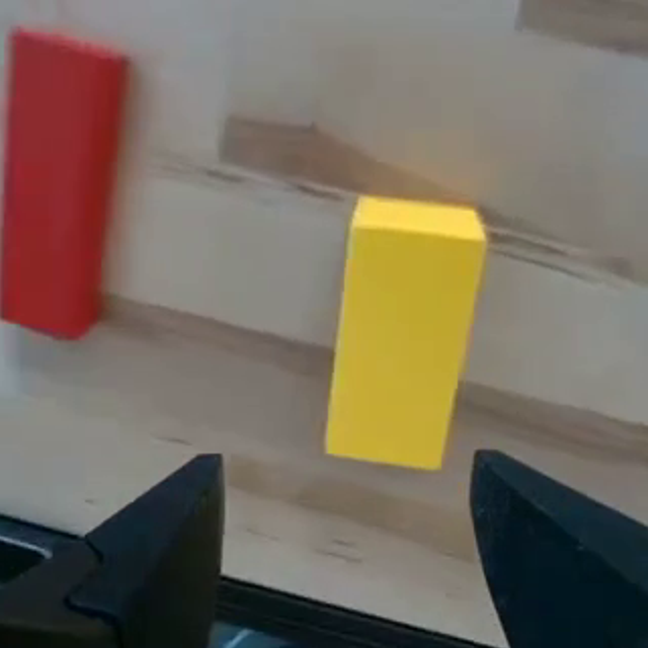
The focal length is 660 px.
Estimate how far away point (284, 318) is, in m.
0.187
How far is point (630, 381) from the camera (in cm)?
18.0
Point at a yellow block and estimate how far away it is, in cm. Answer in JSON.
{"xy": [416, 241], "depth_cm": 14.3}
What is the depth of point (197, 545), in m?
0.085
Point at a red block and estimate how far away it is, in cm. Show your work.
Position in the image: (65, 71)
Endpoints: (3, 180), (112, 187)
Apparent span = sqrt((112 - 3)^2 + (187 - 180)^2) = 109 px
Physical span: about 2.7 cm
Distance from the camera = focal length * physical span / apparent span = 660 * 2.7 / 109 = 16.3 cm
